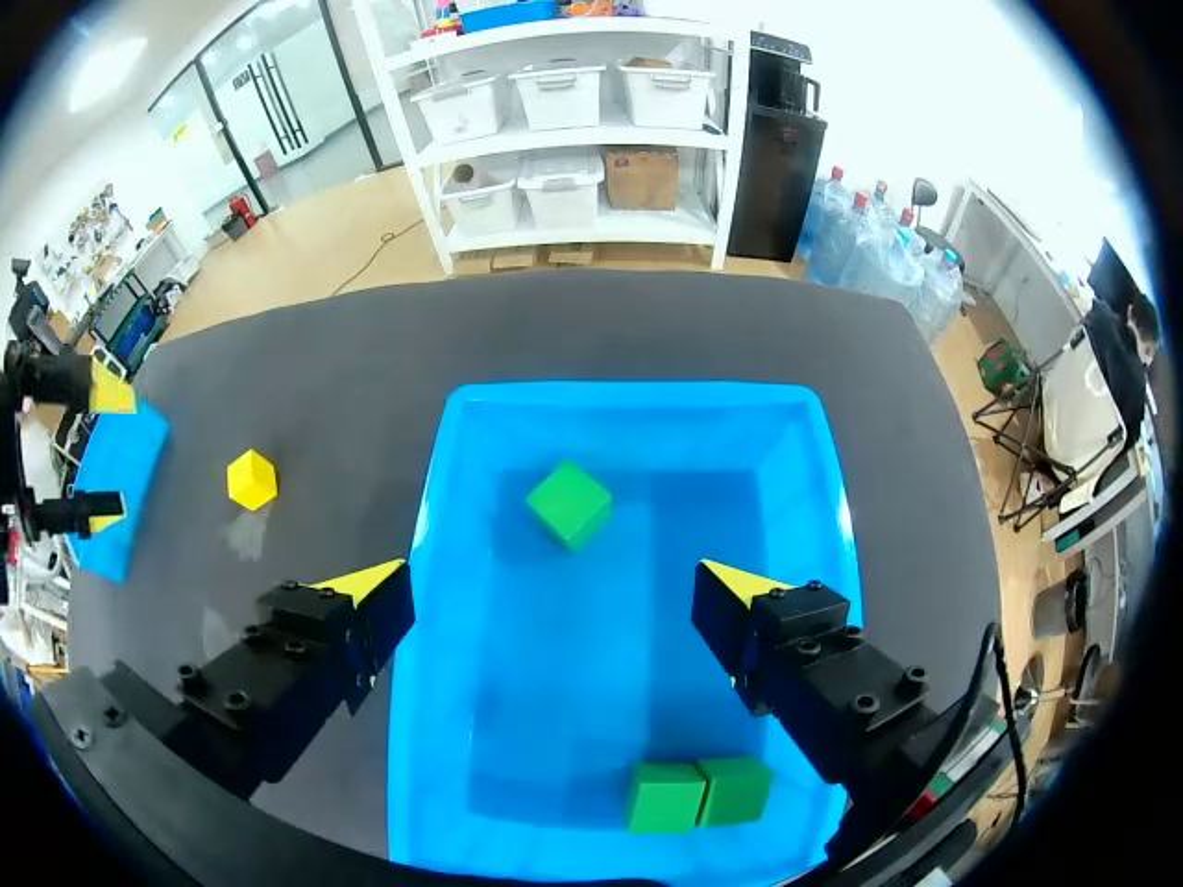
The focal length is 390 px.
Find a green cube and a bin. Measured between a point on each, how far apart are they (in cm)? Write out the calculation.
Green cube: pixel (566, 503), depth ≈ 18.4 cm
Bin: pixel (612, 664), depth ≈ 16.4 cm
Offset across the image ≈ 8.1 cm
Depth offset = 18.4 - 16.4 = 2.0 cm
Distance = sqrt(offset across the image^2 + depth offset^2) = sqrt(8.1^2 + 2.0^2) = 8.3 cm
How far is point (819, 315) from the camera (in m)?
0.271
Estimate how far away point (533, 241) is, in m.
1.343
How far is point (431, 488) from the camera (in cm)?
15.1
